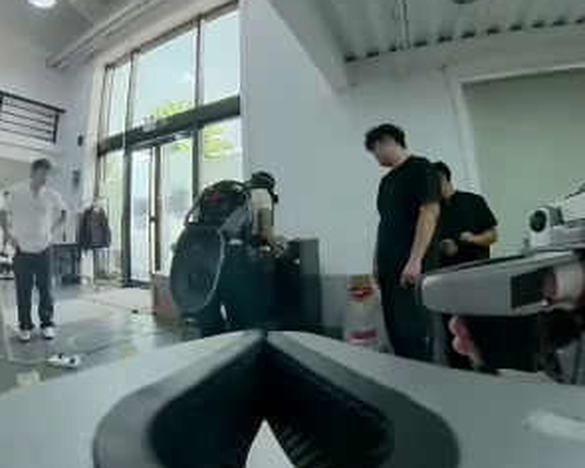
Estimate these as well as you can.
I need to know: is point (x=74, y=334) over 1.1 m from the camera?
Yes

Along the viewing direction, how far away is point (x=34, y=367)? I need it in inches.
That's 61.9 in.

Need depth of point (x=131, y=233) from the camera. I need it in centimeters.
459.5 cm or so.

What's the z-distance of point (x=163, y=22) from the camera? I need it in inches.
About 156.3 in.

